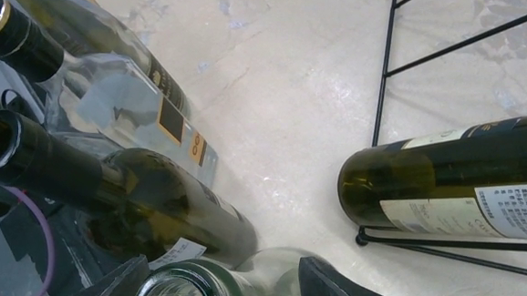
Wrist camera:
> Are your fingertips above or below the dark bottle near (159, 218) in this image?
below
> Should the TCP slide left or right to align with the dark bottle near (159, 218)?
left
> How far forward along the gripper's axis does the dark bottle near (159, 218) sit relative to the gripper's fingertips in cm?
6.7
